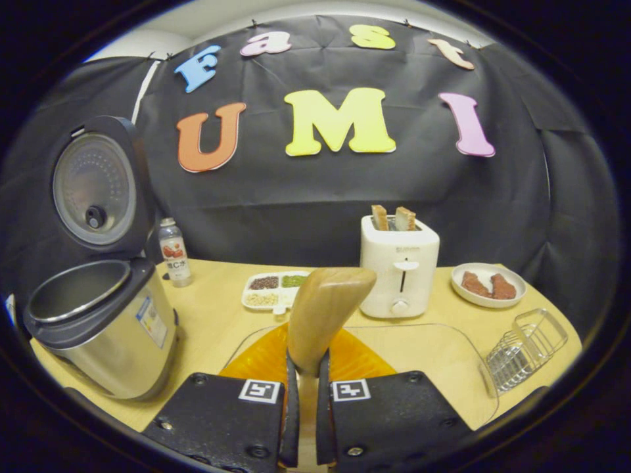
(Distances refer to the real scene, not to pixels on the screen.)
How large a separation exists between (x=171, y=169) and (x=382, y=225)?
2.591 ft

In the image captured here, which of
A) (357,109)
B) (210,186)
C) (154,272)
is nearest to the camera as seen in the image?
(154,272)

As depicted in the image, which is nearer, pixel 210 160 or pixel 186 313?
pixel 186 313

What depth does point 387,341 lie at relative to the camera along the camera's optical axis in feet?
0.899

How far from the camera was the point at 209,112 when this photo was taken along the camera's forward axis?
0.606 metres

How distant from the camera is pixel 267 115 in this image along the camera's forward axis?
61.4 centimetres

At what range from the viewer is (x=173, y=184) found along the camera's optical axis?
25.84 inches

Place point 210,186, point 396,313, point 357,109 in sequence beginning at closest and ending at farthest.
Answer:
point 396,313
point 357,109
point 210,186

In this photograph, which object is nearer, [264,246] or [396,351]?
[396,351]

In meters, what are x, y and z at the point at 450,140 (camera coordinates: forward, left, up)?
(0.537, -0.467, 0.374)

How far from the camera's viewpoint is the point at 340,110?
1.951ft

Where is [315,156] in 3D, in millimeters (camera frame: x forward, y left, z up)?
(629, -2, 290)

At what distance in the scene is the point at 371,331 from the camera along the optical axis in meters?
0.302

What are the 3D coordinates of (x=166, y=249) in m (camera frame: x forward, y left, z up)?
(0.404, 0.349, -0.034)

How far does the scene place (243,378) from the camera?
0.070m

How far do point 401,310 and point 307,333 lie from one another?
0.275m

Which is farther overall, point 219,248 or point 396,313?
point 219,248

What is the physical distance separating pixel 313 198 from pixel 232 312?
1.465ft

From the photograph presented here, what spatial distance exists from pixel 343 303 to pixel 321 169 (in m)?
0.612

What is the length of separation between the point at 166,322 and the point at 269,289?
0.254 meters

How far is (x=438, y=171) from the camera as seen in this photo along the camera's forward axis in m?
0.572

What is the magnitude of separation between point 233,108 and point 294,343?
850mm

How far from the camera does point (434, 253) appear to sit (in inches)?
11.20
